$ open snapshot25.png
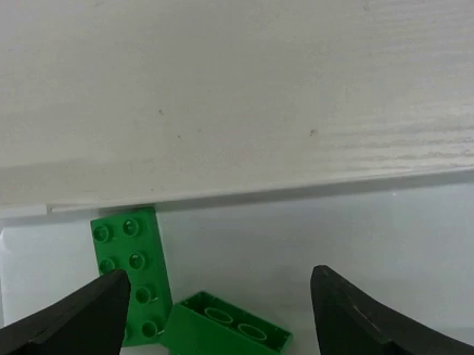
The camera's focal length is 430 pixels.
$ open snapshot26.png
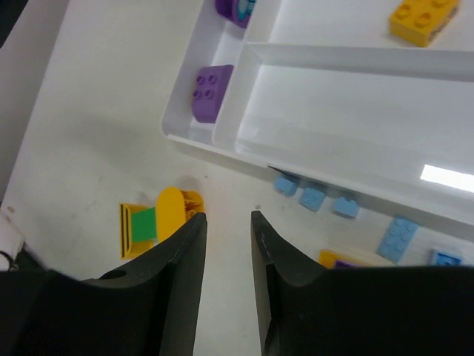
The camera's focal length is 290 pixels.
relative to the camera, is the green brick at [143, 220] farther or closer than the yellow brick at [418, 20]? farther
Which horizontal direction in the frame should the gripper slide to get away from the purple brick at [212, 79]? right
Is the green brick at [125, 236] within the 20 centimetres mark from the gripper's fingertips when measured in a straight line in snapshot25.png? yes
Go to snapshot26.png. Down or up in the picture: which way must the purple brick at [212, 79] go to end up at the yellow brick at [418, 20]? up
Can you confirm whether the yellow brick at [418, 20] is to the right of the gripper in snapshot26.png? yes
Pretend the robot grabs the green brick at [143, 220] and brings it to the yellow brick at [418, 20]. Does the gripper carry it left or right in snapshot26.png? right
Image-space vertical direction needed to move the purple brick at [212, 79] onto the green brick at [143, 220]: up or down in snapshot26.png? down
